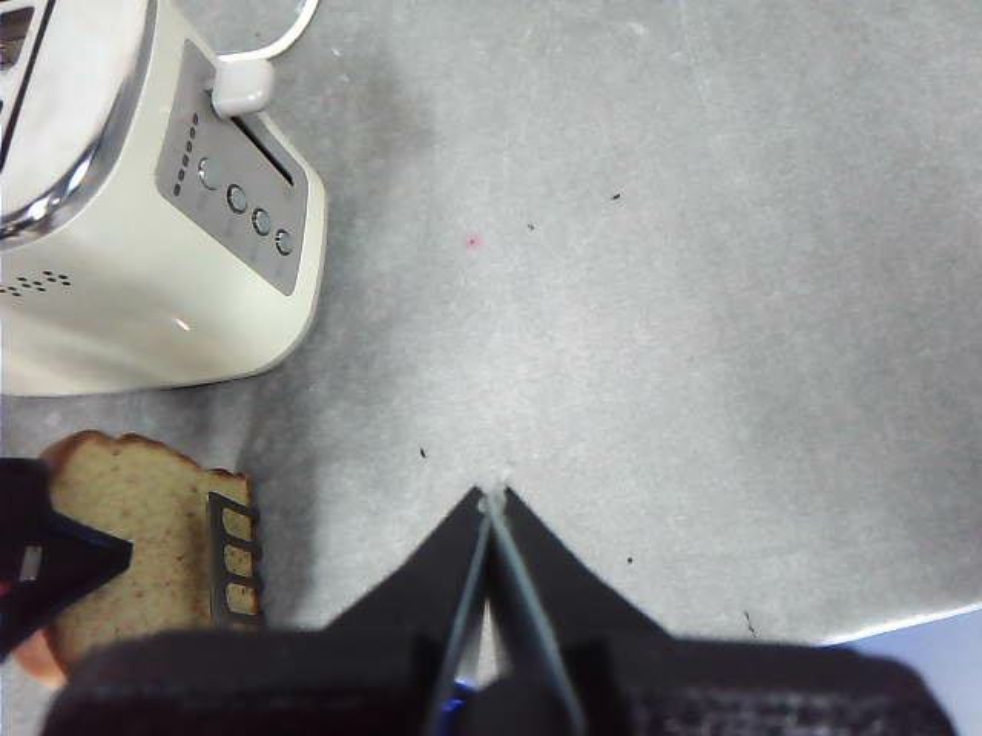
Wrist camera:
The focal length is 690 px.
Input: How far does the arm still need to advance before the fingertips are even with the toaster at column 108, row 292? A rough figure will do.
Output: Looks like 18 cm.
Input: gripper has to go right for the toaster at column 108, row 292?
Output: No
